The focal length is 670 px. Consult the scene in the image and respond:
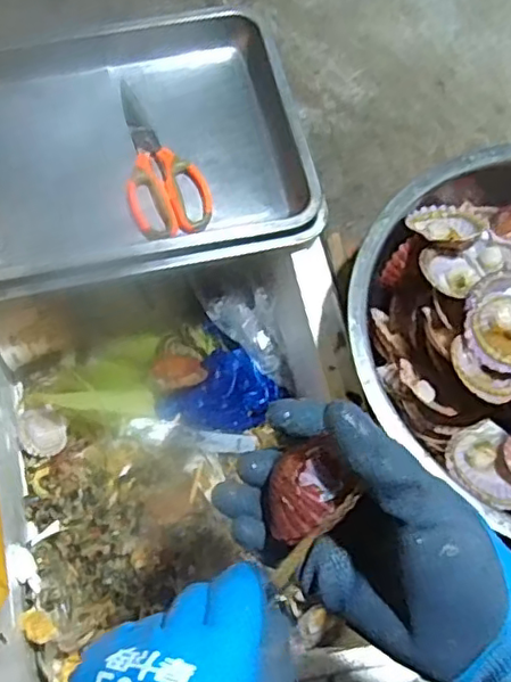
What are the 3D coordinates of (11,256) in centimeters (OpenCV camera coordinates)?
(-24.3, -8.3, 65.2)

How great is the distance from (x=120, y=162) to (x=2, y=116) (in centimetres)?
14.2

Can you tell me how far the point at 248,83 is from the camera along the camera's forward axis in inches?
30.74

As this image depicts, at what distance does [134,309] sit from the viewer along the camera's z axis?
791 mm

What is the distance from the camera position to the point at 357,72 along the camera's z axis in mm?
1188

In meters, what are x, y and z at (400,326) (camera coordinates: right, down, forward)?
(0.133, -0.012, 0.653)

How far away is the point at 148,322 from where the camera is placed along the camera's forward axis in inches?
31.47

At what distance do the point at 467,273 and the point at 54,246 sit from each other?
38.9cm

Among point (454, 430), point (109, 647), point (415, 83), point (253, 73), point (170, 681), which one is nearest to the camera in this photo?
point (170, 681)

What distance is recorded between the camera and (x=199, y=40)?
2.549ft

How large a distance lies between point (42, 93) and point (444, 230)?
1.497ft

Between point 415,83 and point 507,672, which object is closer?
point 507,672

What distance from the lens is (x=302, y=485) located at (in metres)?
0.337

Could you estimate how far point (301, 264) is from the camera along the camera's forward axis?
69.4cm

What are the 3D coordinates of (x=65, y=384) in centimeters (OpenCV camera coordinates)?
(-23.0, 5.3, 78.5)

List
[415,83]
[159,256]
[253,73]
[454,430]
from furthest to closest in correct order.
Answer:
[415,83]
[253,73]
[159,256]
[454,430]

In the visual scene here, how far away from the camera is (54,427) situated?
779 millimetres

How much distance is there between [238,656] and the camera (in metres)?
0.279

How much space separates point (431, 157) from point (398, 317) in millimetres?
558

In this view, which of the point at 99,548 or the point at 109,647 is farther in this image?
the point at 99,548

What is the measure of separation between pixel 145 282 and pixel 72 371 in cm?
13.9

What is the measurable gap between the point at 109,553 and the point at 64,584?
5.5 cm

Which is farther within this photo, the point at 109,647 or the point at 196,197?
the point at 196,197
